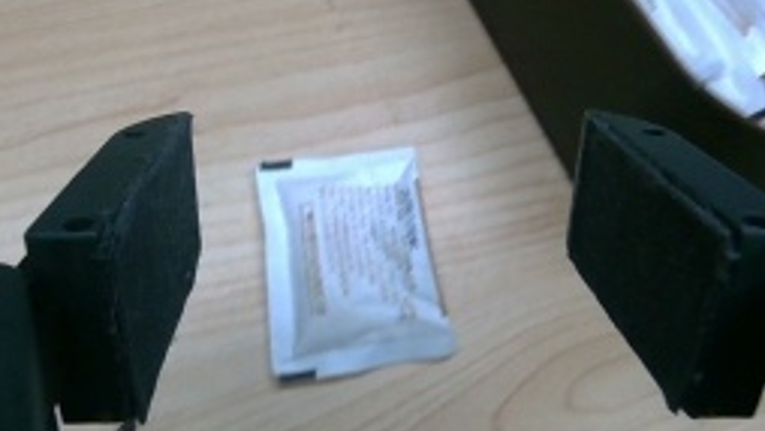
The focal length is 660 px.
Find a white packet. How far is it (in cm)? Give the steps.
Location: (353, 260)
Edges: (267, 274), (432, 257)
Apparent span = √((432 − 267)² + (274 − 257)²) = 166 px
Actual span ≈ 4.7 cm
Depth = focal length × actual span ÷ apparent span = 660 × 4.7 ÷ 166 = 18.7 cm
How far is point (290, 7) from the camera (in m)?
0.249
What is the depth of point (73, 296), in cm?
7.4
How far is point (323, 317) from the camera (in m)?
0.178
